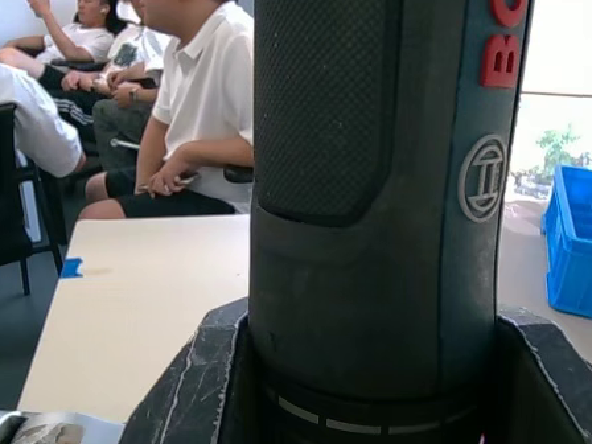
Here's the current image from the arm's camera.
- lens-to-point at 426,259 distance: 63 millimeters
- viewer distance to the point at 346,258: 64 millimeters
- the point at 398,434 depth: 69 millimeters
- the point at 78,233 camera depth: 631 millimeters
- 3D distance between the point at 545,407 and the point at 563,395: 3 millimeters
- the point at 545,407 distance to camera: 61 millimeters
